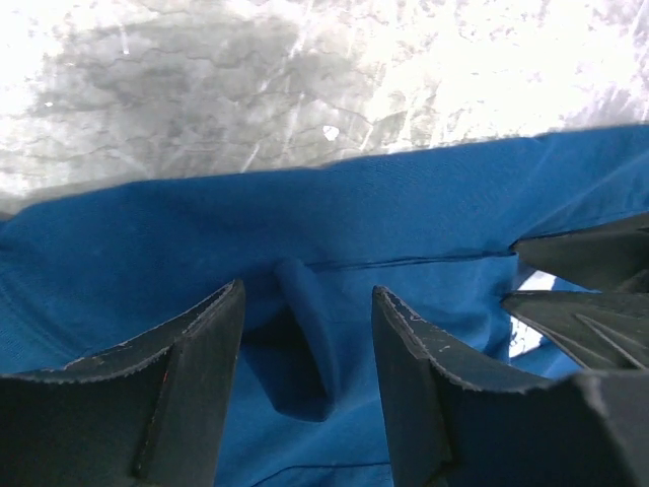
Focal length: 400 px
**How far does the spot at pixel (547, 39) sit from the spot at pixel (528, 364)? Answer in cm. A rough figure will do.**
Straight line: 23 centimetres.

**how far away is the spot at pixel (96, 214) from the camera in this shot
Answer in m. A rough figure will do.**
Approximately 0.13 metres.

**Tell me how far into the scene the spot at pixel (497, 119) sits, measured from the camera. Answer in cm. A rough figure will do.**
Looks like 22 centimetres.

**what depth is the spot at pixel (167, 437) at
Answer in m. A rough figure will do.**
It's about 0.08 metres away.

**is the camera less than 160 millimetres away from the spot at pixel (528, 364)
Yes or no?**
no

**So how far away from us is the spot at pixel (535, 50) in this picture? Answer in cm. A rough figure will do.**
Close to 21 centimetres.

